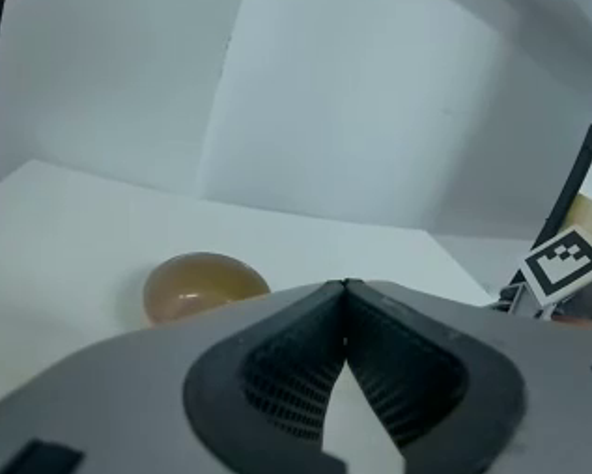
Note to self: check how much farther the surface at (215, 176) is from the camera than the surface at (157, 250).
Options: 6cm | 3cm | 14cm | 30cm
30cm
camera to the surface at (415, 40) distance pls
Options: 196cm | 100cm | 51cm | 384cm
51cm
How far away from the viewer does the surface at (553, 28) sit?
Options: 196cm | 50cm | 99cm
50cm
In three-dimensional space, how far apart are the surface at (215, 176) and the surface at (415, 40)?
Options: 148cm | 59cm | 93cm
59cm
